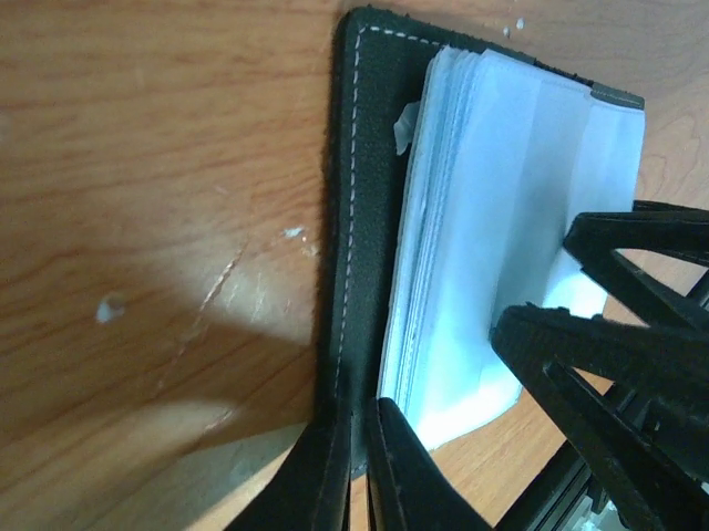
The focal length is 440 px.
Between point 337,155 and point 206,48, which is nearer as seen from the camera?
point 206,48

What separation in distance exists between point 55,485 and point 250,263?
44 mm

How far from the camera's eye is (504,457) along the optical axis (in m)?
0.186

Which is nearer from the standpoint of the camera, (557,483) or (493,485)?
(493,485)

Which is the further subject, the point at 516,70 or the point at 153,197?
the point at 516,70

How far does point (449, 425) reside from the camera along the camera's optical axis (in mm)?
123

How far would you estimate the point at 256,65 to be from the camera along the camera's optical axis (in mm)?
67

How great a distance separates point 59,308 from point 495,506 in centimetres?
20.3

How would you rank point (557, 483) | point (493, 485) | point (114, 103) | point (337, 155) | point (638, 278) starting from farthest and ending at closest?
1. point (557, 483)
2. point (493, 485)
3. point (638, 278)
4. point (337, 155)
5. point (114, 103)

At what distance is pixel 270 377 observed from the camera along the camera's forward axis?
0.087m

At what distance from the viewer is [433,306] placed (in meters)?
0.102

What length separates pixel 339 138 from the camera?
81 mm

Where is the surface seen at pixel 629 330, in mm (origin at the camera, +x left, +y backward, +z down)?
(-58, -89, 13)

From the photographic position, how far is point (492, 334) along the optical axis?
12.1cm

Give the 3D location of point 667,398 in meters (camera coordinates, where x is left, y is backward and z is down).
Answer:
(-0.061, -0.082, 0.025)

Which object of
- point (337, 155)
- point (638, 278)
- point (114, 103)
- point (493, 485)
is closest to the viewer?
point (114, 103)

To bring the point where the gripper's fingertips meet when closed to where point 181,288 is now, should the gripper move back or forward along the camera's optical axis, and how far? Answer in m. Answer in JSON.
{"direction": "back", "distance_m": 0.026}

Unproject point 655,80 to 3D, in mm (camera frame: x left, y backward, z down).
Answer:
(-129, -182, -80)

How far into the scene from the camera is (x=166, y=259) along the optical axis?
0.066 meters

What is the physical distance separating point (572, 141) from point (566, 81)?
19 millimetres

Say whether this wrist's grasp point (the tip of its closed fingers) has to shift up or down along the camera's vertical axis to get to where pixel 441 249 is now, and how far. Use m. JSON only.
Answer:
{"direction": "up", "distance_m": 0.039}

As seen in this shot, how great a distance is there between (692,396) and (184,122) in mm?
98

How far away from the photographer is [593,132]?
141 mm

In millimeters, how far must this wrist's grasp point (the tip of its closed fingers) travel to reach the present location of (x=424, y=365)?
23

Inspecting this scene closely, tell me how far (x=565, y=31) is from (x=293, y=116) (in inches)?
3.86

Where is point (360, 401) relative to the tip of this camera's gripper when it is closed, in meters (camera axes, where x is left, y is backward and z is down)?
(-0.001, -0.007, -0.003)
